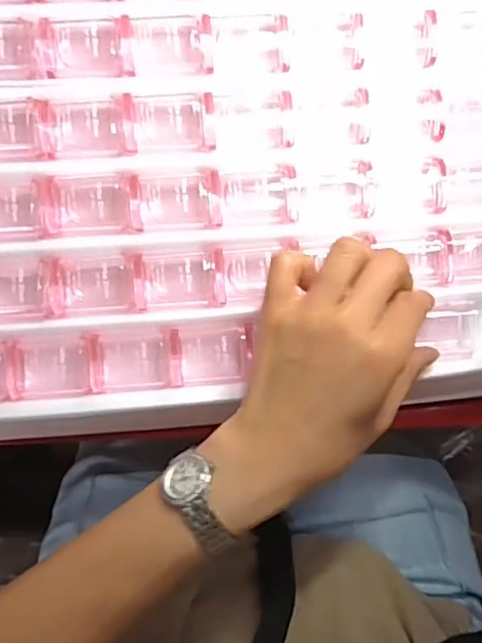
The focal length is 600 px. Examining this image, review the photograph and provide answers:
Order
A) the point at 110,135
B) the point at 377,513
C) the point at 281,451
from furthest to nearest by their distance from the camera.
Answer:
the point at 377,513 > the point at 110,135 > the point at 281,451

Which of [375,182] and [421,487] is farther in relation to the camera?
[421,487]

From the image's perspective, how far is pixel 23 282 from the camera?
321mm

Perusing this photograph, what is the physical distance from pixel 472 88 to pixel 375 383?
0.627ft

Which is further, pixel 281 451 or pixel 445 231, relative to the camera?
pixel 445 231

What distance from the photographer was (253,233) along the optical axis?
13.25 inches

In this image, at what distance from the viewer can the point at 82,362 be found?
0.324m

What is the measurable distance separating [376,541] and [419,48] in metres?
0.325

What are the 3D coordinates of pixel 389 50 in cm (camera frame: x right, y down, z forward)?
(8.6, -15.2, 33.7)

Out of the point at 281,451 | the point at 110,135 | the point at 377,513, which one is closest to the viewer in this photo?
the point at 281,451

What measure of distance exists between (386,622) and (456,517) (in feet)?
0.419

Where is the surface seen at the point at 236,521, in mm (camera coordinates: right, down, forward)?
(0, 91, 271)

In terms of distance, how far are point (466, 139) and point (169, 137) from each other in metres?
0.167

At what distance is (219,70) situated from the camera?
0.337m

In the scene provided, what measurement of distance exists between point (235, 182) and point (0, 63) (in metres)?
0.142

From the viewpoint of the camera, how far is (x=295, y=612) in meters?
0.351

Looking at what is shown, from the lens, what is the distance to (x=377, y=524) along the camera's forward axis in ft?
1.393

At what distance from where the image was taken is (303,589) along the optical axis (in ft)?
1.191

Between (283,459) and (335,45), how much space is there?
0.753 ft

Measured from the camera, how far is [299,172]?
0.338m

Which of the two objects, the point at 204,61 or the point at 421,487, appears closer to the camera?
the point at 204,61

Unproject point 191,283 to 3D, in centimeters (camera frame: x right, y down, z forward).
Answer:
(-2.4, -2.0, 32.2)

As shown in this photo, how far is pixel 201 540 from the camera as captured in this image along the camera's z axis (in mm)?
267
